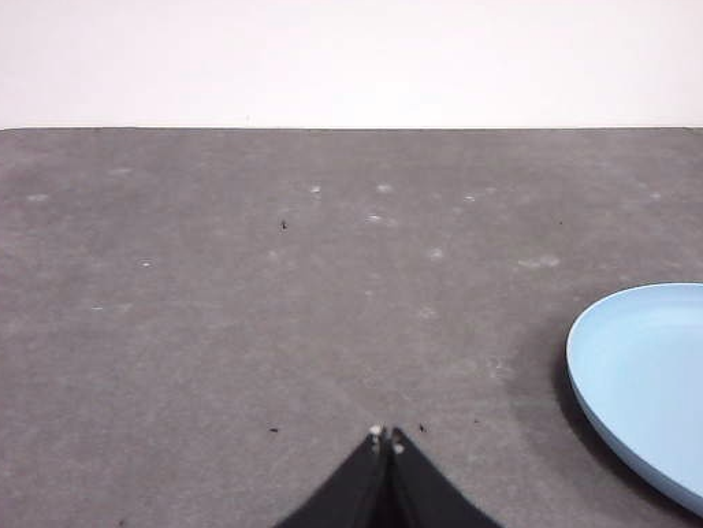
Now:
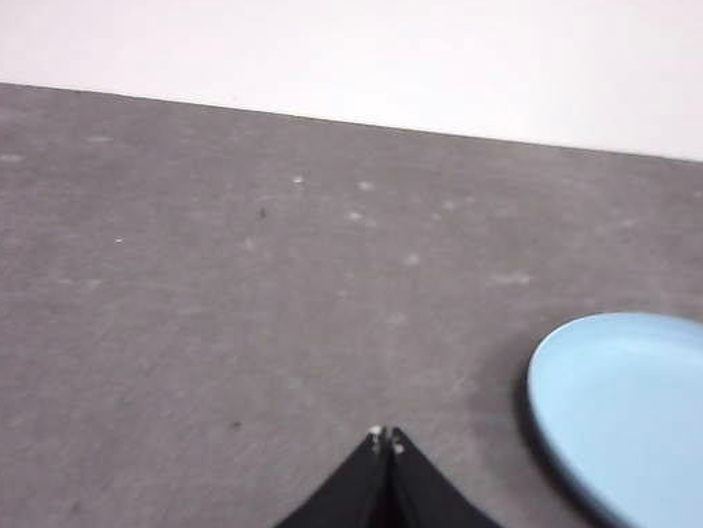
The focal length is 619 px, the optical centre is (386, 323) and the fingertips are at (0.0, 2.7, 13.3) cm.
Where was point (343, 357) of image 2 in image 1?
[375, 355]
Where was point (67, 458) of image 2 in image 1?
[111, 476]
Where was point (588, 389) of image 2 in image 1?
[630, 364]
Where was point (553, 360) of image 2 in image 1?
[589, 338]
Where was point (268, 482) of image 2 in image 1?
[310, 483]
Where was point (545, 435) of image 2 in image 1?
[589, 414]
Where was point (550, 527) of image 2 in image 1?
[605, 504]
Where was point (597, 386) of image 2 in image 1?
[638, 360]
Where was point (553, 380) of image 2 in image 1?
[591, 358]
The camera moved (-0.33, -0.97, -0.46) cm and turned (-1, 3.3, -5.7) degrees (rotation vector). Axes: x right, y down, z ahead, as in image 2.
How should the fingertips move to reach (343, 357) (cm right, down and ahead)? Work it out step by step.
Match in image 1: (375, 355)
Lens distortion: small
Corrected for the turn = (375, 355) rotated by (1, -3.3, 5.7) degrees = (337, 341)
Shift in y = 341 − 357 = -16 px
Pixels from centre = 341 − 323 = 18 px
Depth = (focal length × move down − pixels from centre × move ahead) ÷ shift = (619 × (-0.97) − 18 × (-0.46)) ÷ (-16) = (-600.43 − (-8.28)) ÷ (-16) = -592.15 ÷ (-16) = 37.0 cm
Right of the camera = (x − centre x) × depth ÷ focal length = (343 − 386) × 37.0 ÷ 619 = -2.6 cm
Down from the camera = (y − centre y) × depth ÷ focal length = (357 − 323) × 37.0 ÷ 619 = 2.0 cm
From the fingertips = (right, down, depth) − fingertips = (-2.6, 2.0, 37.0) − (0.0, 2.7, 13.3) = (-2.6, -0.7, 23.7) cm
Between the fingers? no
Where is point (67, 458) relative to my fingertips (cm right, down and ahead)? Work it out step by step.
Match in image 1: (111, 476)
Lens distortion: small
Corrected for the turn = (111, 476) rotated by (1, -3.3, 5.7) degrees = (55, 438)
Shift in y = 438 − 458 = -20 px
Pixels from centre = 438 − 323 = 115 px
Depth = (focal length × move down − pixels from centre × move ahead) ÷ shift = (619 × (-0.97) − 115 × (-0.46)) ÷ (-20) = (-600.43 − (-52.9)) ÷ (-20) = -547.53 ÷ (-20) = 27.4 cm
Right of the camera = (x − centre x) × depth ÷ focal length = (67 − 386) × 27.4 ÷ 619 = -14.1 cm
Down from the camera = (y − centre y) × depth ÷ focal length = (458 − 323) × 27.4 ÷ 619 = 6.0 cm
From the fingertips = (right, down, depth) − fingertips = (-14.1, 6.0, 27.4) − (0.0, 2.7, 13.3) = (-14.1, 3.3, 14.1) cm
Between the fingers? no
